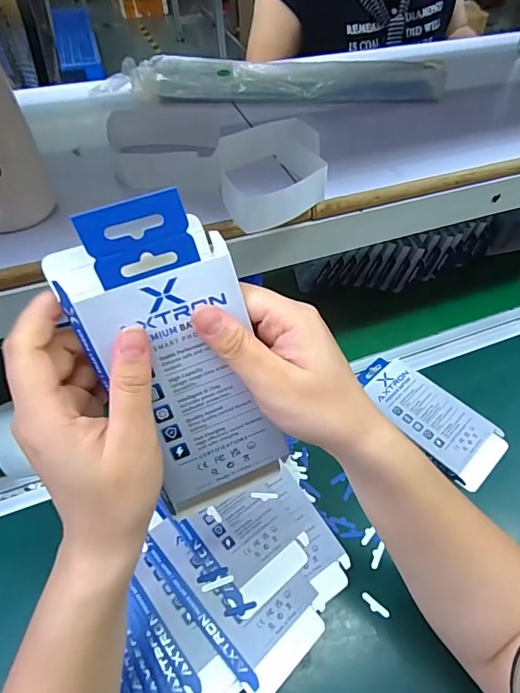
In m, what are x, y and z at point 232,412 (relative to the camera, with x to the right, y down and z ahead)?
(-0.016, 0.039, 0.261)

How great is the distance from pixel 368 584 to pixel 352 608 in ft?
0.083

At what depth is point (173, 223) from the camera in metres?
0.214

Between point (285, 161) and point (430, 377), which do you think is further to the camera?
point (430, 377)

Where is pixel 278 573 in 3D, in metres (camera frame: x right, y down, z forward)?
(0.016, 0.194, 0.373)

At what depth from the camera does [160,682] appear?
32.0 cm

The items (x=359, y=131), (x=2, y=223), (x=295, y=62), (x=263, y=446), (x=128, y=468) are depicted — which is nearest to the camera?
(x=128, y=468)

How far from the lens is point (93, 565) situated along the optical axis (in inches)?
9.08

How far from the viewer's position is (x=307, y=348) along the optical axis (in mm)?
231

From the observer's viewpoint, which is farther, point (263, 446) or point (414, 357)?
point (414, 357)

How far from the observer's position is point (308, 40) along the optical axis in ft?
2.780

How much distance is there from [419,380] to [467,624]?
268mm

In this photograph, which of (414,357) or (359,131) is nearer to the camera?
(414,357)

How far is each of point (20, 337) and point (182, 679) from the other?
273 mm

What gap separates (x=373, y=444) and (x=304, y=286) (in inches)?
15.56

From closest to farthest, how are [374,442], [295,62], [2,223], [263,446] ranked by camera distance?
[374,442], [263,446], [2,223], [295,62]

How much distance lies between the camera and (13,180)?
0.308m

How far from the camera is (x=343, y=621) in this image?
14.45 inches

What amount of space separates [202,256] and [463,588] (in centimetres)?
25.8

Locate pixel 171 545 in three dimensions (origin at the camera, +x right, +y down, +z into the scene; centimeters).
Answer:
(-7.4, 16.8, 37.6)

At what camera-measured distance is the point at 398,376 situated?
1.652 ft

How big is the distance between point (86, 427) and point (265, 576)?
9.17 inches

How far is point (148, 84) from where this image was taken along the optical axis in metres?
0.469
